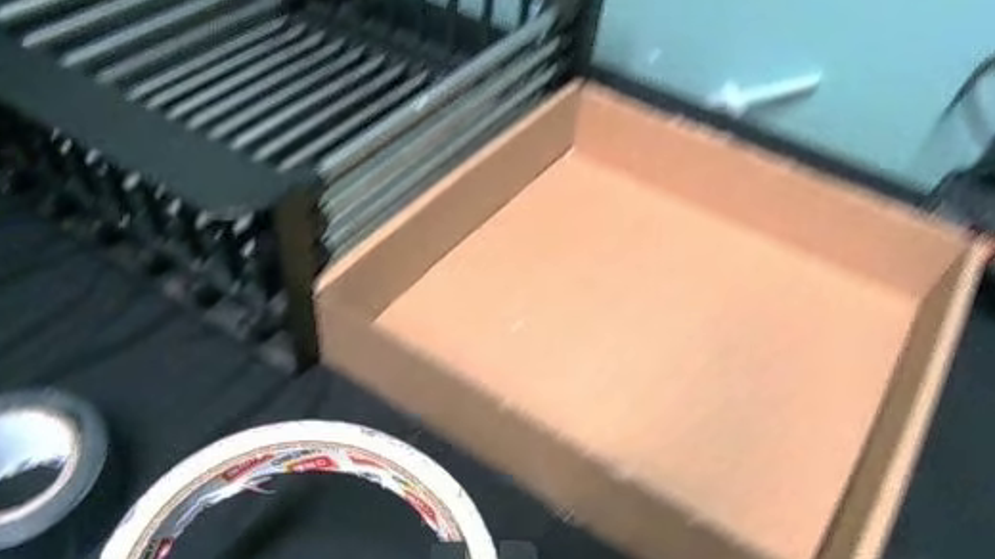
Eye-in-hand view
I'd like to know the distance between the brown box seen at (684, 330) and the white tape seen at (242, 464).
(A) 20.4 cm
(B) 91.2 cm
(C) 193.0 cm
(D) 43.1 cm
A
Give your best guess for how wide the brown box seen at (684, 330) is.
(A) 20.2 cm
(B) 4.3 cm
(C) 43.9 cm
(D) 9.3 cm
A
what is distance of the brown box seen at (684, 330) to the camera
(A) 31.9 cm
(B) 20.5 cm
A
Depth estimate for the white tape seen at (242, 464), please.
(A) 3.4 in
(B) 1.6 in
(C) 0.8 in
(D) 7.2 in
D
